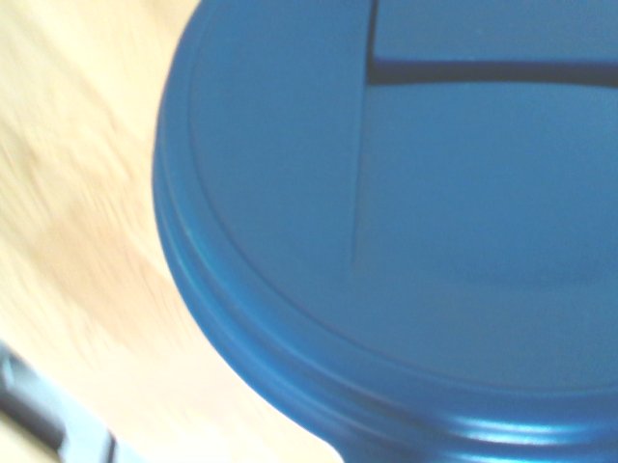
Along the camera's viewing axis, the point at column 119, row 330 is four hundred three millimetres out.
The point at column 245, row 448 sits four hundred forty-one millimetres from the camera.
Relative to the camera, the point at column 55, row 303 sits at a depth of three hundred ninety-two millimetres.
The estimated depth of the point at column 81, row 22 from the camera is three hundred fifty-three millimetres.
